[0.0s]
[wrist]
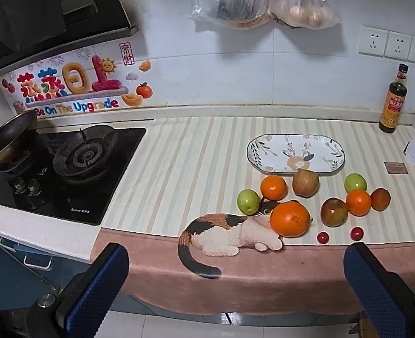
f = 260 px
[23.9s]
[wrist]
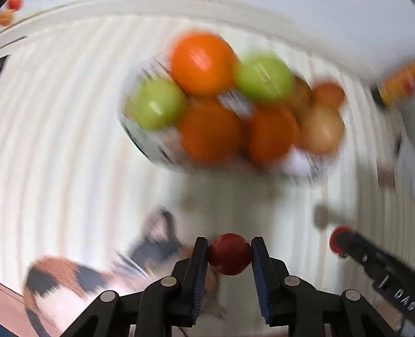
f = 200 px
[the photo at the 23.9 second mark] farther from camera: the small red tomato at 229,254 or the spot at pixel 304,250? the spot at pixel 304,250
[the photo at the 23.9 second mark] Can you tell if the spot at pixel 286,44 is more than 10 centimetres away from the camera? yes
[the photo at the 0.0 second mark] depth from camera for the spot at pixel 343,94 74.0 centimetres
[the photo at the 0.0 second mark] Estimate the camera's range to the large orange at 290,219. 49.9 centimetres
